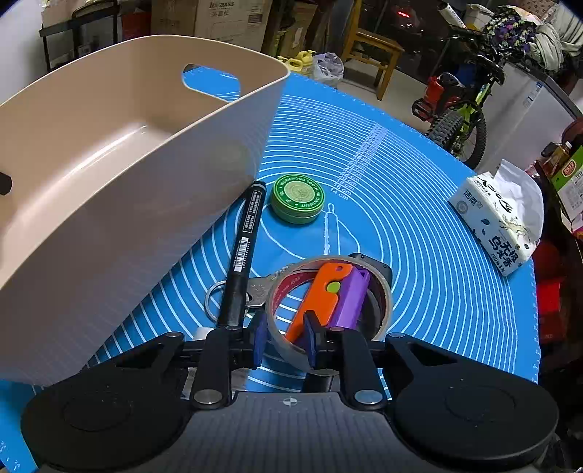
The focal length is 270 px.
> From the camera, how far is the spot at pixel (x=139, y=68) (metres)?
0.216 meters.
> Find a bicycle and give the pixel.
(x=463, y=106)
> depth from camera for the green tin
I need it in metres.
0.241 meters.
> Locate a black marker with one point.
(x=244, y=250)
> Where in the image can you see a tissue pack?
(x=499, y=222)
